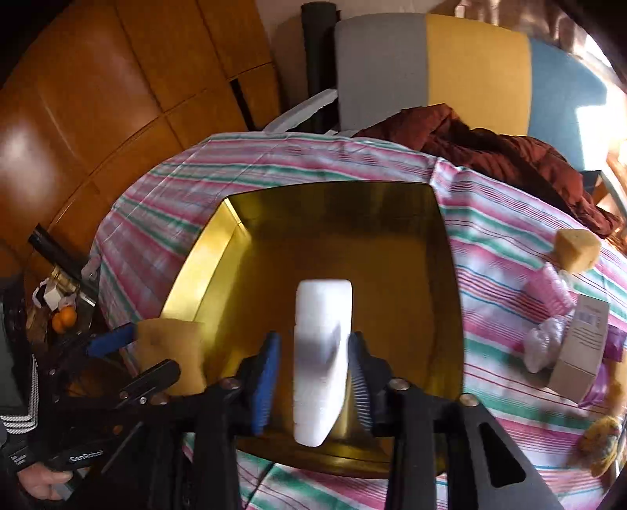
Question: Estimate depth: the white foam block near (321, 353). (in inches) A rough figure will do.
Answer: around 5 in

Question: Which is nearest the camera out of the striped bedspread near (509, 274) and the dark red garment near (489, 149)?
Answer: the striped bedspread

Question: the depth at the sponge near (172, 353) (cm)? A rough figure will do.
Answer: around 18 cm

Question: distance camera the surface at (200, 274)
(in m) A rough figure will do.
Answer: around 0.28 m

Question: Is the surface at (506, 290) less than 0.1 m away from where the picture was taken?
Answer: no

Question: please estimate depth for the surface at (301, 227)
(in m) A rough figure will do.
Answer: around 0.31 m

